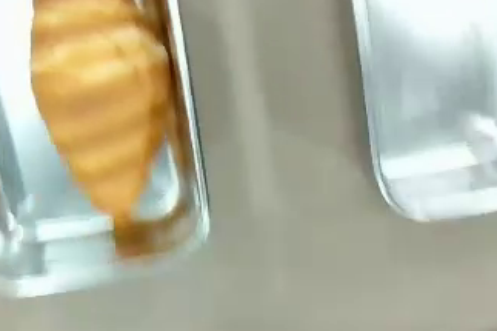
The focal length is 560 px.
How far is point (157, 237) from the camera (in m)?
0.29
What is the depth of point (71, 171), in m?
0.29
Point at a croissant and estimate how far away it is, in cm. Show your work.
Location: (100, 70)
Endpoints: (31, 82), (170, 82)
Span in pixels = 170 - 31 = 139 px
True span ~ 6.8 cm
Depth = focal length * true span / span in pixels = 560 * 6.8 / 139 = 27.4 cm
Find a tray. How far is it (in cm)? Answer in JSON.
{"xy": [30, 231], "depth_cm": 31.7}
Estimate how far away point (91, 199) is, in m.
0.30
